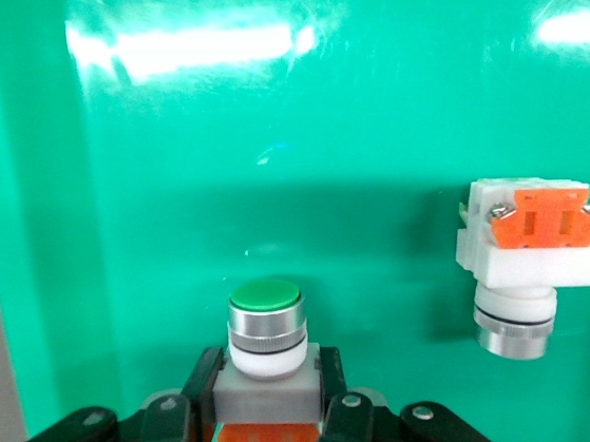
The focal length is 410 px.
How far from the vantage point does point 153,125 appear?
0.153m

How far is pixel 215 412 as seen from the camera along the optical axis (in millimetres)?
136

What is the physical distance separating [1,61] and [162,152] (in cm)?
5.4

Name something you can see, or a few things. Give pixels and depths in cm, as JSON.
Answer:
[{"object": "green tray", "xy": [146, 188], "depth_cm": 15.8}, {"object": "white-bodied green button", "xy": [265, 312], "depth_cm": 13.1}]

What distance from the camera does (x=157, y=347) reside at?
172 millimetres

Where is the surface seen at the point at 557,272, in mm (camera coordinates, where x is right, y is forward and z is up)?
(88, 135, -17)

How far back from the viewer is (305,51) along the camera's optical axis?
148 millimetres

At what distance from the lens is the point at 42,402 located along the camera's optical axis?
5.82 inches

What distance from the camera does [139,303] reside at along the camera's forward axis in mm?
168

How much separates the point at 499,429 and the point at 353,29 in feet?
0.598

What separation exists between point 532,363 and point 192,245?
0.154 meters

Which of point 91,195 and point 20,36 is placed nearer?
point 20,36

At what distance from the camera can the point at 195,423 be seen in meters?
0.122

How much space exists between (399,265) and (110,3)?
0.469ft

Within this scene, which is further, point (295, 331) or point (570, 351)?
point (570, 351)

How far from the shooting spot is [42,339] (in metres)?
0.143

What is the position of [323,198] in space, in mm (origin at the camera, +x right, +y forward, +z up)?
(11, 159, 9)
